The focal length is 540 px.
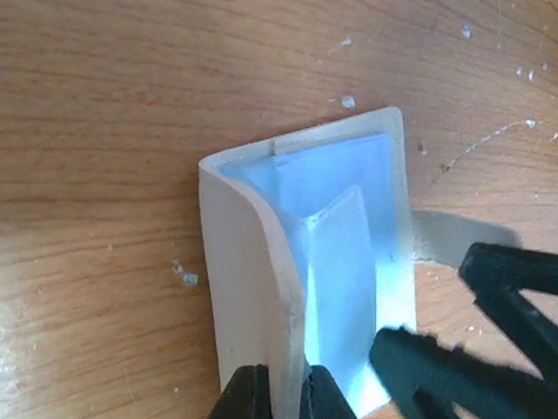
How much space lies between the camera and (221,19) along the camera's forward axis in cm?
12.9

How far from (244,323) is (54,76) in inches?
2.65

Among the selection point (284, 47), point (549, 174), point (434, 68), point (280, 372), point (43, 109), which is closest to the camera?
point (280, 372)

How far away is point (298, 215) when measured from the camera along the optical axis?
0.157m

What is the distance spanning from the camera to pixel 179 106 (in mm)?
129

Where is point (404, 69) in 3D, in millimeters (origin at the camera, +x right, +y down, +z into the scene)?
(43, -48, 183)

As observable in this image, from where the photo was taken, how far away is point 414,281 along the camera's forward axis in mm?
211

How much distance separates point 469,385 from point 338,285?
0.205 feet

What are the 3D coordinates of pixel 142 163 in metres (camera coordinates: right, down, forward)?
(-0.032, -0.011, 0.126)

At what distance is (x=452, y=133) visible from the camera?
0.708ft

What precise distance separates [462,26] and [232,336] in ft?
0.469

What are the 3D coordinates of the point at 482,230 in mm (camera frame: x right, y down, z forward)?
(74, 8, 197)

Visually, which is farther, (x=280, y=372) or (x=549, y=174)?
(x=549, y=174)

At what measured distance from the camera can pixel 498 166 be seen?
25.0cm

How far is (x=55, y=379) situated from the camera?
12.6 cm

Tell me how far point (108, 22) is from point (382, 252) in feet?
0.396

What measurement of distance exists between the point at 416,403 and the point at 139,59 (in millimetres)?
105

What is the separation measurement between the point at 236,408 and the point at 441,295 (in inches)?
7.52

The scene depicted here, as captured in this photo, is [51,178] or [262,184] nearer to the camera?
[51,178]

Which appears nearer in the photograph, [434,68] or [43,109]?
[43,109]

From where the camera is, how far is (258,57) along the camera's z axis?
0.461 ft

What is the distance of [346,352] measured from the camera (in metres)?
0.182

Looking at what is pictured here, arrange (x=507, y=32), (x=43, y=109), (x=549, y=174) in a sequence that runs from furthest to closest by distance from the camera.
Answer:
(x=549, y=174)
(x=507, y=32)
(x=43, y=109)
